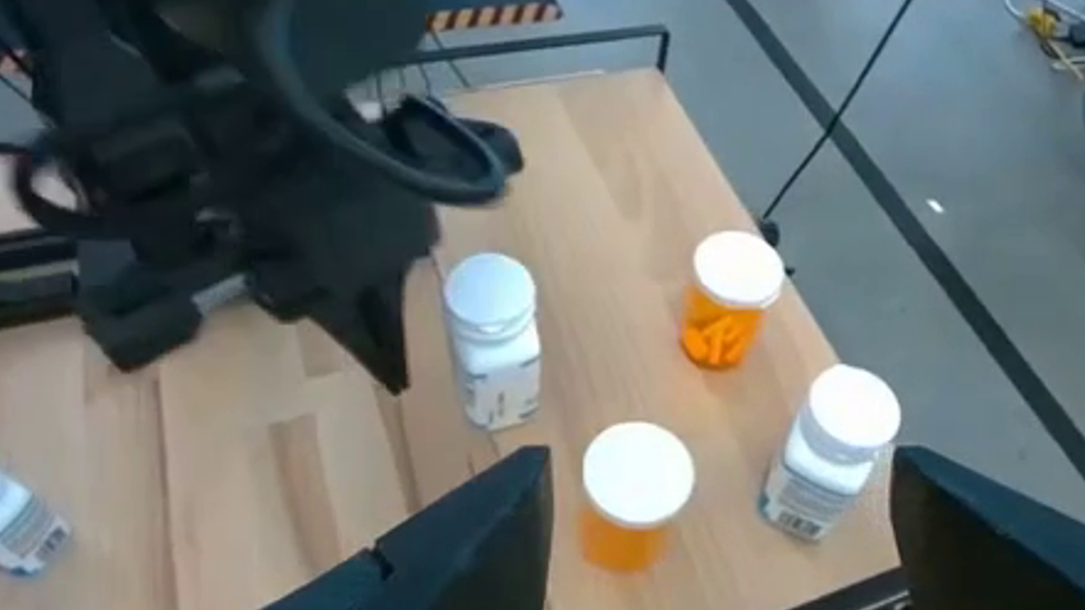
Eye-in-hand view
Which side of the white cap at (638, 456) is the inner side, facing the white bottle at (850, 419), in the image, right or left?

right

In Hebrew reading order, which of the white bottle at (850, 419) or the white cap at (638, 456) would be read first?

the white bottle

